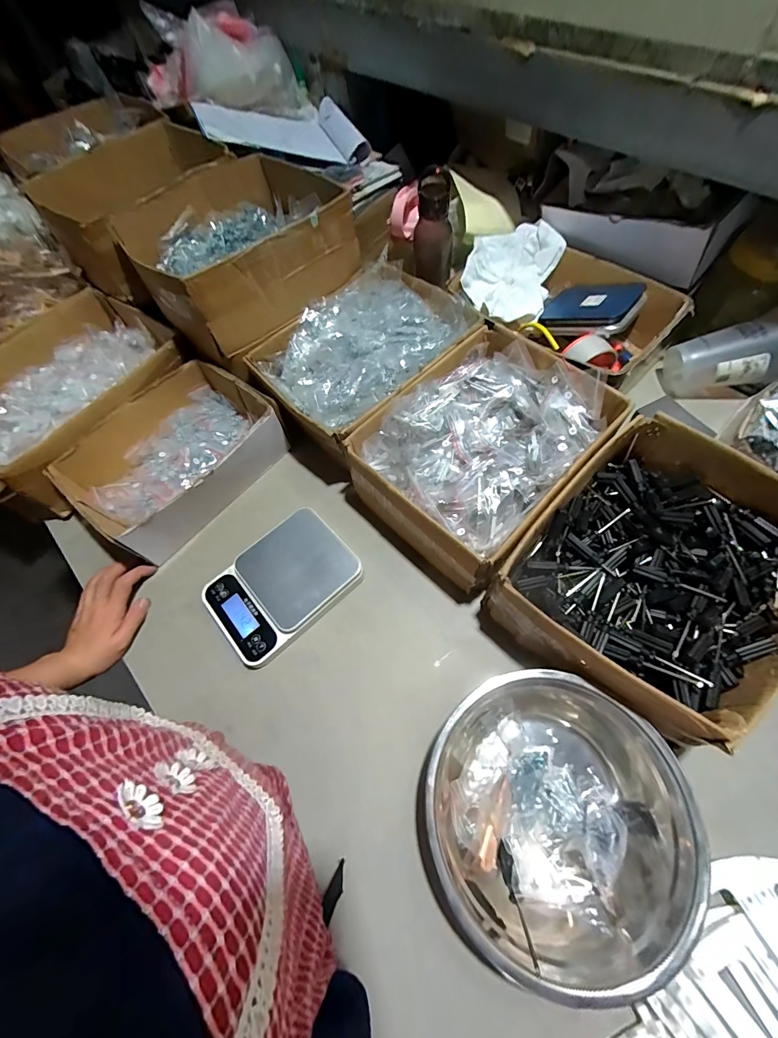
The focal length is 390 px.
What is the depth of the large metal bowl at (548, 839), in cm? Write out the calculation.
Edge pixels: (564, 672), (566, 1007)
True size ≈ 34.9 cm
Size in the image = sqrt((566 - 564)^2 + (1007 - 672)^2) = 335 px
Depth = focal length * true size / size in the image = 390 * 34.9 / 335 = 40.6 cm
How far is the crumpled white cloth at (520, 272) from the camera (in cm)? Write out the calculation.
Edge pixels: (542, 220), (504, 323)
True size ≈ 19.4 cm
Size in the image = sqrt((542 - 504)^2 + (323 - 220)^2) = 110 px
Depth = focal length * true size / size in the image = 390 * 19.4 / 110 = 68.8 cm
